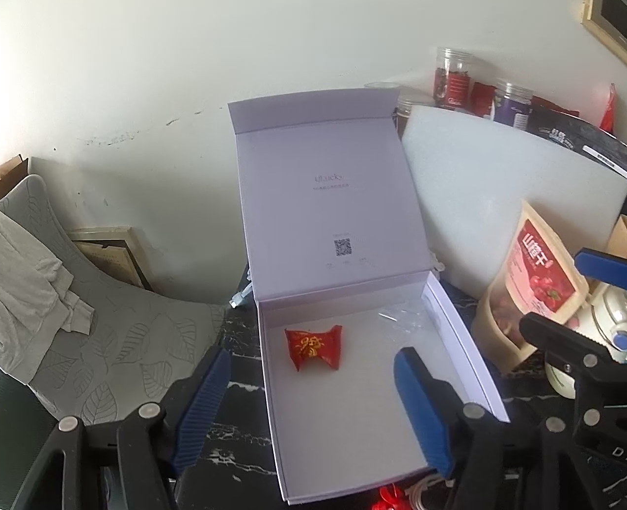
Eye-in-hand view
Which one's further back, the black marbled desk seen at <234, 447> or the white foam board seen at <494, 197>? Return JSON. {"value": "white foam board"}
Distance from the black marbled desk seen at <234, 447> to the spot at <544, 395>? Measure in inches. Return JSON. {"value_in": 15.0}
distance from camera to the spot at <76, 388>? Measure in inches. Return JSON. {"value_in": 20.3}
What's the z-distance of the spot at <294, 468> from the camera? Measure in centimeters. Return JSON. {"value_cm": 24.7}
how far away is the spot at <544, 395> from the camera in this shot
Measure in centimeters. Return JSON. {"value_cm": 26.8}
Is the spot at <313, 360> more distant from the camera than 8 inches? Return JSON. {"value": true}
